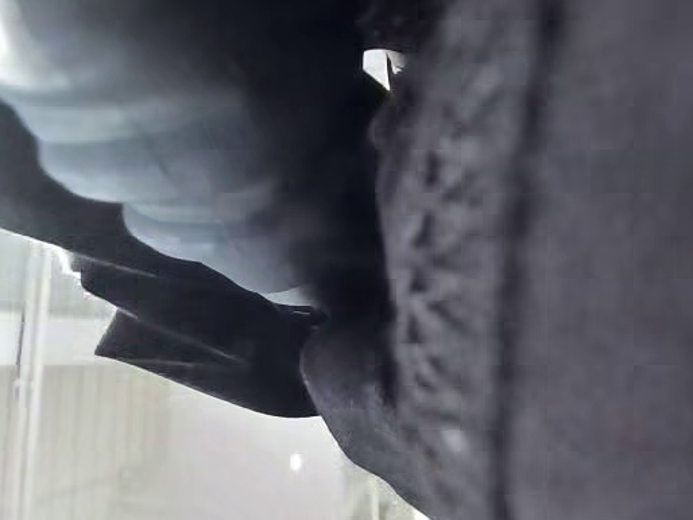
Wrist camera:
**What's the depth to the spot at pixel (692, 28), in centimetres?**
1.9cm

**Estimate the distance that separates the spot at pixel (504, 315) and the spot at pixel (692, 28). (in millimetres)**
20mm

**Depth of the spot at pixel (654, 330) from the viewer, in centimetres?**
2.1cm

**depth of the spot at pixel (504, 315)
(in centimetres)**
3.0cm

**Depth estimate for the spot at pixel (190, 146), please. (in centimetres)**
4.3cm

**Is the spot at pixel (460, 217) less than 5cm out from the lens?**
Yes

